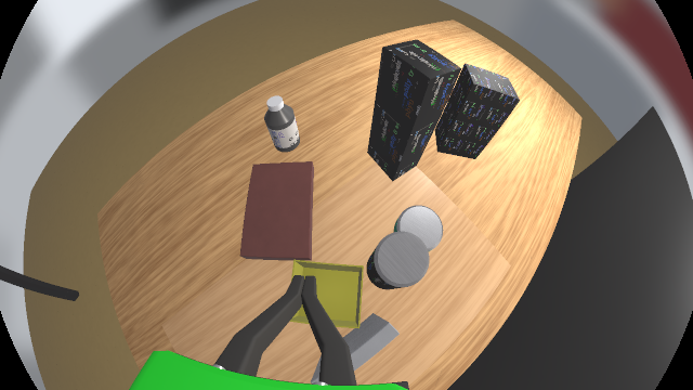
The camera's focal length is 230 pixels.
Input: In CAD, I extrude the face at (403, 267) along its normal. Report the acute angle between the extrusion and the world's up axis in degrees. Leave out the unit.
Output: 0
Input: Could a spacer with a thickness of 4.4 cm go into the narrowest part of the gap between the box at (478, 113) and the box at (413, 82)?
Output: yep
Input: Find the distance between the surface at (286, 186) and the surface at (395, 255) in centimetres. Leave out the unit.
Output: 23.3
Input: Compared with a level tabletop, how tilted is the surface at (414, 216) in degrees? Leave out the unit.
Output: 0
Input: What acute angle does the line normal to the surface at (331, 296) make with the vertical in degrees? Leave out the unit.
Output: 0
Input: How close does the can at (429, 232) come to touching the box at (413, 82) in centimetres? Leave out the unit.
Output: 6.9
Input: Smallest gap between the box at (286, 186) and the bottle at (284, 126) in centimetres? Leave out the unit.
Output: 4.6
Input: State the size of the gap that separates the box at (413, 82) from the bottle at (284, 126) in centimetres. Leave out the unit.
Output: 14.9
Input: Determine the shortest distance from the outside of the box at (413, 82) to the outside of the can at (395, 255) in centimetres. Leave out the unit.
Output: 13.3
